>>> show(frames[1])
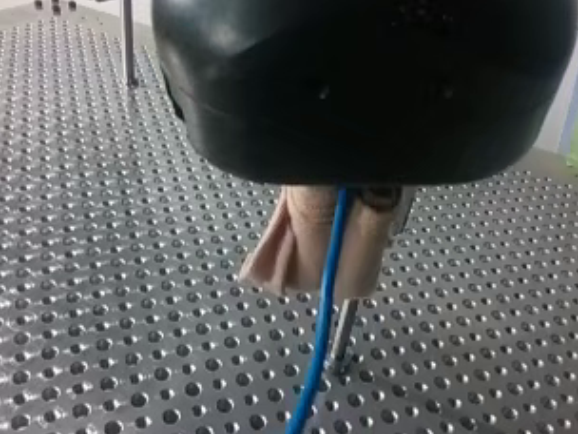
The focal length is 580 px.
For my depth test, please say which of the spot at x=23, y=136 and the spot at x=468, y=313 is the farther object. The spot at x=23, y=136
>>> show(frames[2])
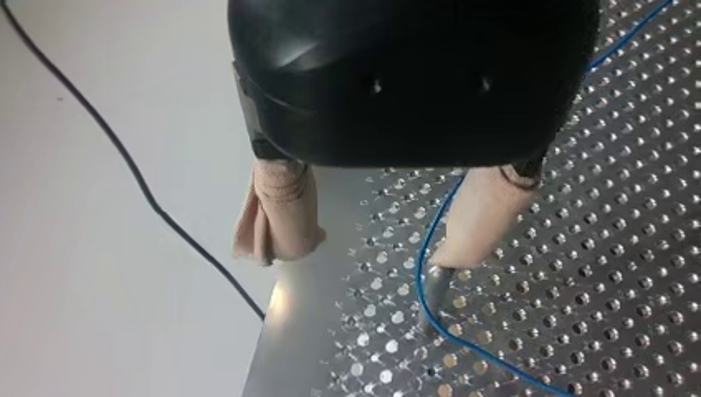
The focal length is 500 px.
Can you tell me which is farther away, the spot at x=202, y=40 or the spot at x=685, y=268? The spot at x=202, y=40
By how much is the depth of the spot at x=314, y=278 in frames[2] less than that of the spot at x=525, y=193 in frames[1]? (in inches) 6.7 inches
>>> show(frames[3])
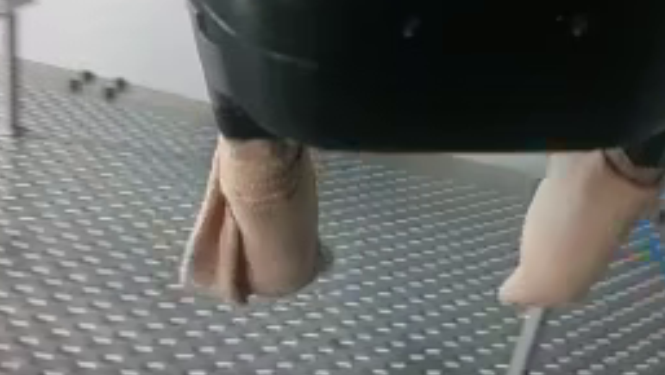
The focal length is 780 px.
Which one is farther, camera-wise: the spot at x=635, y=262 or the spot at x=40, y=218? The spot at x=635, y=262
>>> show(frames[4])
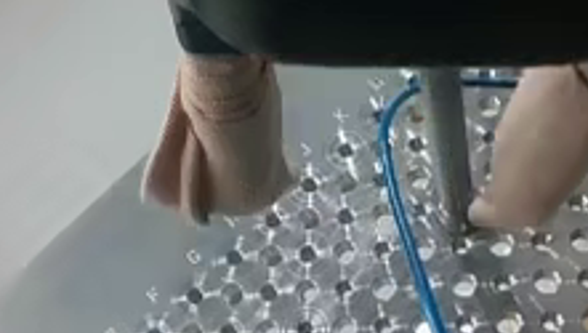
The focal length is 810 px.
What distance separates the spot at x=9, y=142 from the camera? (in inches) 48.8 inches
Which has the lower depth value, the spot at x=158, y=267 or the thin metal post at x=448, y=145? The thin metal post at x=448, y=145
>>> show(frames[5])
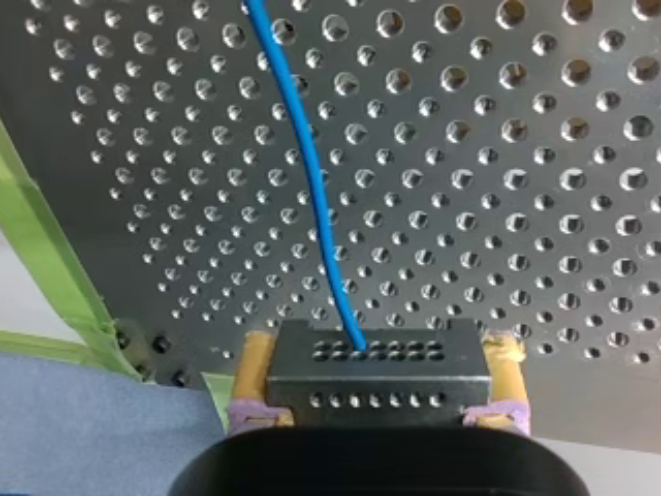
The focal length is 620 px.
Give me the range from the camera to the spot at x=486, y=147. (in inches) 8.9 inches
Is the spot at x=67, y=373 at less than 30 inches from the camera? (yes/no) Yes
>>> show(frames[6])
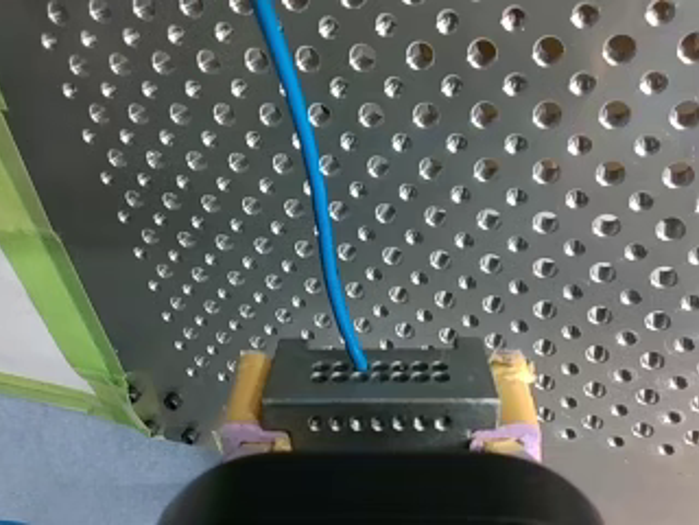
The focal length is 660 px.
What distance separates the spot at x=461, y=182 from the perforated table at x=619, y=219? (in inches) 2.2 inches
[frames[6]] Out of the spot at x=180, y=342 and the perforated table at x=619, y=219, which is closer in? The perforated table at x=619, y=219
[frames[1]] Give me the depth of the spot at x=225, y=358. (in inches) 13.0 inches
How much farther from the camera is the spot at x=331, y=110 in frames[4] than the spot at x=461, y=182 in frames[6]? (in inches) 3.6 inches
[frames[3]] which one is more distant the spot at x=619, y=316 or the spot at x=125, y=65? The spot at x=125, y=65
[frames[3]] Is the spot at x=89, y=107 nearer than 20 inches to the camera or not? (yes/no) No
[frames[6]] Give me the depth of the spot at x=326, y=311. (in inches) 11.7 inches
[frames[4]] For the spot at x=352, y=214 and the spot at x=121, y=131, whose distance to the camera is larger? The spot at x=121, y=131
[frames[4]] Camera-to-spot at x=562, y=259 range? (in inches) 10.9 inches
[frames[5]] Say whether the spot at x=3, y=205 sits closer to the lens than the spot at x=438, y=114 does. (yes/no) No
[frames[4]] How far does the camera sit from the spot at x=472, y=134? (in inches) 12.1 inches
